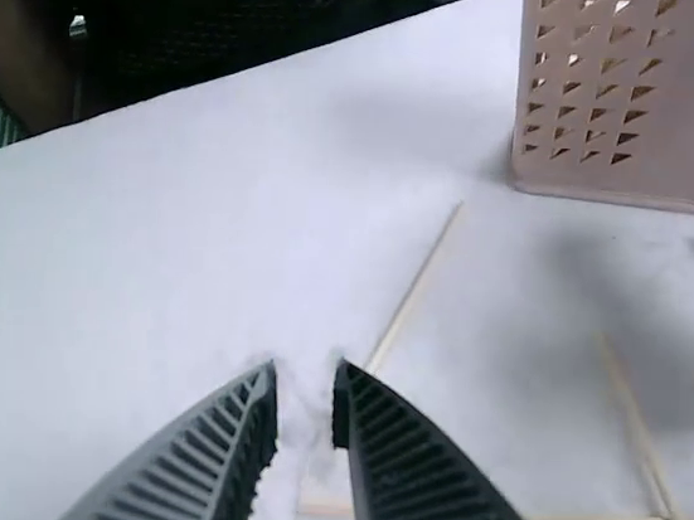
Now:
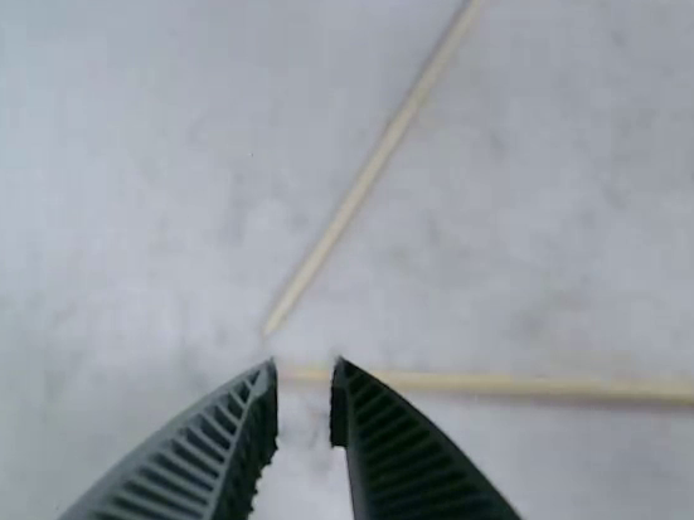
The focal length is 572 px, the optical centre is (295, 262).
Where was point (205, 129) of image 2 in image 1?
[251, 343]
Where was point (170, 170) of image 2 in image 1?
[229, 370]
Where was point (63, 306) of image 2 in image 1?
hidden
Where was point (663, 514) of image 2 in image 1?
out of view
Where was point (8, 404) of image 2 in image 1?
out of view
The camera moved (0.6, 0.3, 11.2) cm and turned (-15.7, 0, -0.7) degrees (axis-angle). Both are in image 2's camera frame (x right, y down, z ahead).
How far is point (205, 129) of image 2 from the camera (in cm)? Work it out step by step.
Same point in image 1: (251, 343)
Lens distortion: small
Without the rotation = (251, 343) rotated by (15.7, 0, 0.7) degrees = (251, 185)
Shift in y = 185 - 129 = 56 px
Pixels from centre = 185 - 262 = -77 px
Depth = (focal length · move down - pixels from centre · move ahead) / shift = (572 · 0.3 - (-77) · 11.2) / 56 = (171.6 - (-862.4)) / 56 = 1034 / 56 = 18.5 cm
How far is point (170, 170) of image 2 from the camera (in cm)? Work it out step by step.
Same point in image 1: (229, 370)
Lens distortion: small
Without the rotation = (229, 370) rotated by (15.7, 0, 0.7) degrees = (230, 211)
Shift in x = 230 - 170 = 60 px
Pixels from centre = 230 - 295 = -65 px
Depth = (focal length · move right - pixels from centre · move ahead) / shift = (572 · 0.6 - (-65) · 11.2) / 60 = (343.2 - (-728)) / 60 = 1071.2 / 60 = 17.9 cm
